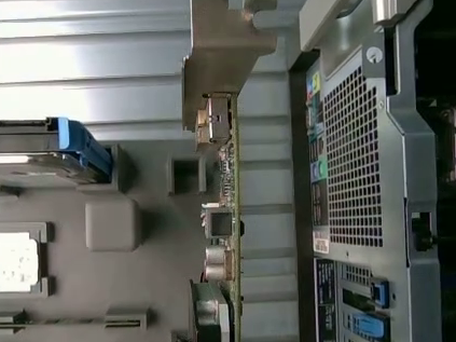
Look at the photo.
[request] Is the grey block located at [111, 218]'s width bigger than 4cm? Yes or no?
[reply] No
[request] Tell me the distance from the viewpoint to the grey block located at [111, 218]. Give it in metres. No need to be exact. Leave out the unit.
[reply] 0.23
